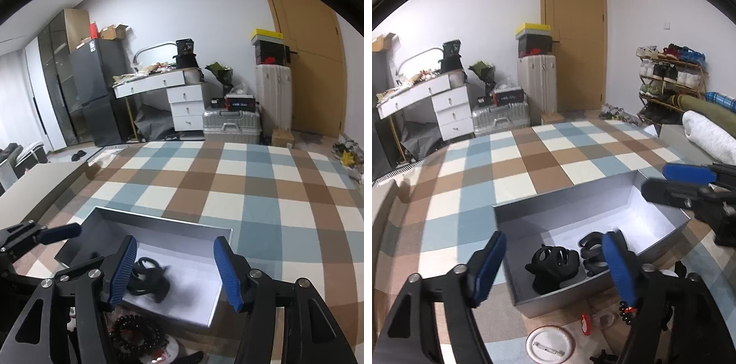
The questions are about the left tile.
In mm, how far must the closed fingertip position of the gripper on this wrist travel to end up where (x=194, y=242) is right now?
69

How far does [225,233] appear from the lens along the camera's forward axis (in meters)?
0.166

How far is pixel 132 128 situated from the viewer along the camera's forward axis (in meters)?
2.061

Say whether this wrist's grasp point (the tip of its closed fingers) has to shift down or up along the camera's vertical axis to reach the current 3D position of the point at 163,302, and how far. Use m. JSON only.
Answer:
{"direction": "down", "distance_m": 0.087}

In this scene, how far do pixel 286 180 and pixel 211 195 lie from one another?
168mm

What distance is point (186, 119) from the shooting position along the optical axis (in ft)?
5.417

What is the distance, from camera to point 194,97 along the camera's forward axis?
147.8 cm

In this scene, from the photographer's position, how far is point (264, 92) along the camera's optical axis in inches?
47.43

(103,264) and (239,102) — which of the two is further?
(239,102)

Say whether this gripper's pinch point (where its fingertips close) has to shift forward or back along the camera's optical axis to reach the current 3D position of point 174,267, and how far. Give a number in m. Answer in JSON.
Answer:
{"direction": "forward", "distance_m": 0.068}

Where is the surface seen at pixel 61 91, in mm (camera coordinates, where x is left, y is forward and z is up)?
(1721, 1814, 1377)

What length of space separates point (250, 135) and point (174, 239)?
4.258 ft

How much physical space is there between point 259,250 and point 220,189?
14.4 cm

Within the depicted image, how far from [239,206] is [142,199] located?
0.177m

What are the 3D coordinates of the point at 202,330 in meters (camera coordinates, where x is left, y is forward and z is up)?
(-0.023, 0.126, -0.148)

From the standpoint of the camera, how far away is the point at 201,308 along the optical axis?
0.477ft

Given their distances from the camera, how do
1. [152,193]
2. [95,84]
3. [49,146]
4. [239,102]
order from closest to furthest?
[152,193]
[239,102]
[95,84]
[49,146]

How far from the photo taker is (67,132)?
2.262 meters

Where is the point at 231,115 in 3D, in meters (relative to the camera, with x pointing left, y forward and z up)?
(-0.384, 1.251, 0.530)

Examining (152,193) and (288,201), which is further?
(152,193)

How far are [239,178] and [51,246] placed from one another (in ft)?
1.294

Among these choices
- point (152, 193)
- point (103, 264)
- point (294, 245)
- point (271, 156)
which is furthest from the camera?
point (271, 156)

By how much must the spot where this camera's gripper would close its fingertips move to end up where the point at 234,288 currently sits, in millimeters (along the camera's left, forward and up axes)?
(-29, -57, -5)

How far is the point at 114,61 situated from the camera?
161.7 cm

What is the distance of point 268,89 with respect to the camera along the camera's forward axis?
117.8 cm

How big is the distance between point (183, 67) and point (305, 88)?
1367 mm

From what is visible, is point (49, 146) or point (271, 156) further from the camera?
point (49, 146)
